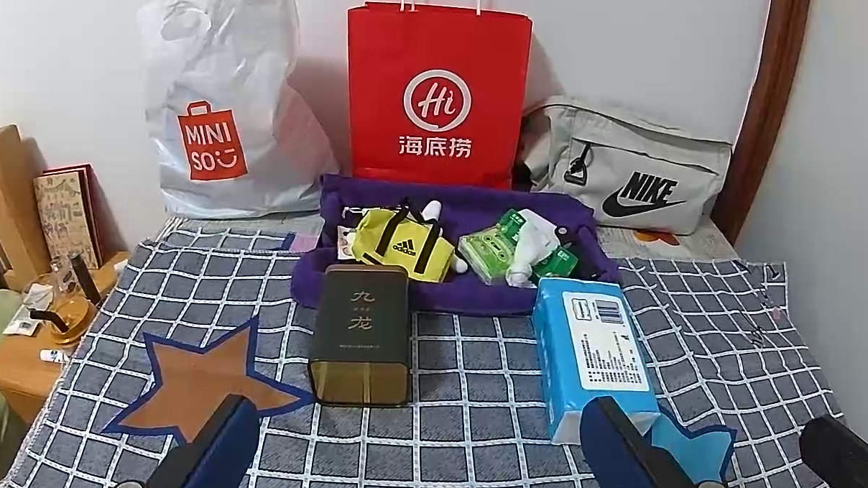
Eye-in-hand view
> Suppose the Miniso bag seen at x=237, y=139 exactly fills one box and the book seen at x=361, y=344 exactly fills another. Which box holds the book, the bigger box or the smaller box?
The smaller box
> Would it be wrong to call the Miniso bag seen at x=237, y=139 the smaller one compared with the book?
Yes
